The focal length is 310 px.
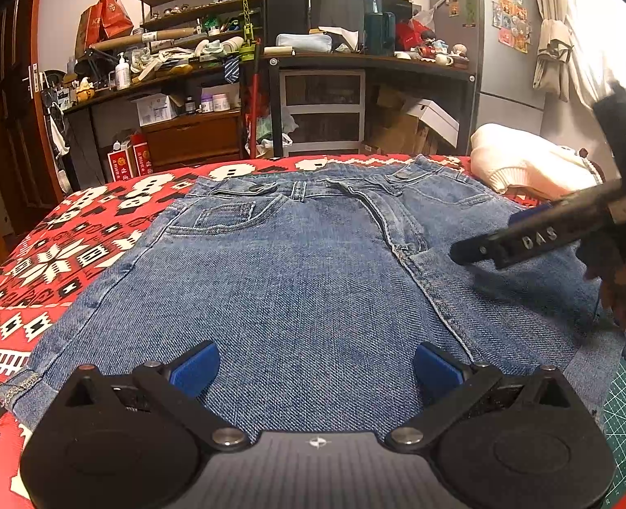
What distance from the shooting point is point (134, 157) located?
1.39 m

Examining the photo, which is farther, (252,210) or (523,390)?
(252,210)

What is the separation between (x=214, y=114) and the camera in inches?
49.11

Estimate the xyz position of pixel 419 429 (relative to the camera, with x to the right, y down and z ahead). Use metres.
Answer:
(0.025, 0.041, 0.060)

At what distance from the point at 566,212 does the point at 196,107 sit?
157.9 centimetres

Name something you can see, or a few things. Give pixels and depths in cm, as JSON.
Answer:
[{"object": "jeans", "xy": [302, 278], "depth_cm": 20.1}]

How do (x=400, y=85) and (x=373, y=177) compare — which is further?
(x=400, y=85)

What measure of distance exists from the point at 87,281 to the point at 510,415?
0.30 m

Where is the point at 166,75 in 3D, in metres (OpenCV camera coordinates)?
(-0.665, -0.825, 1.097)

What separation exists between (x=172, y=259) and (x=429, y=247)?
204 millimetres

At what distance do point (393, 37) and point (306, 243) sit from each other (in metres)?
1.33

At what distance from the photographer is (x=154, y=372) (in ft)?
0.29

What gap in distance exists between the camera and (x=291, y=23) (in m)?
1.04

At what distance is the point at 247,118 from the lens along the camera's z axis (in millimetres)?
1302

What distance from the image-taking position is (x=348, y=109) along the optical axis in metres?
1.52

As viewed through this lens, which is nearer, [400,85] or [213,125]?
[213,125]

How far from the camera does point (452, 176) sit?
1.203 ft

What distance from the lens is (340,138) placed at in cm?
161.3
